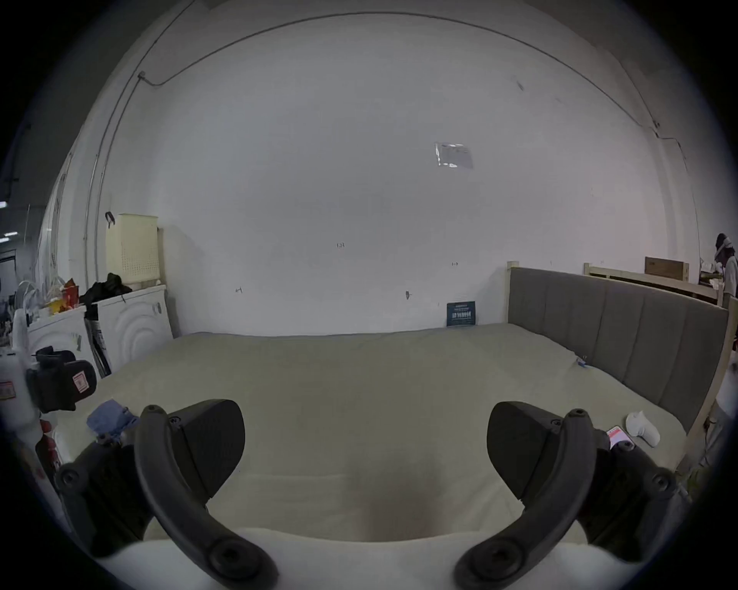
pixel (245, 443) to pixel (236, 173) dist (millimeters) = 1363
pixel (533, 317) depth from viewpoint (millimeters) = 816
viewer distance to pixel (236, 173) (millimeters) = 1025
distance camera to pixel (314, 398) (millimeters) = 567
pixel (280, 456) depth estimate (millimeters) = 346
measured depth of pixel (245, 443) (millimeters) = 368
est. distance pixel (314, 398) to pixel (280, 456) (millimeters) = 226
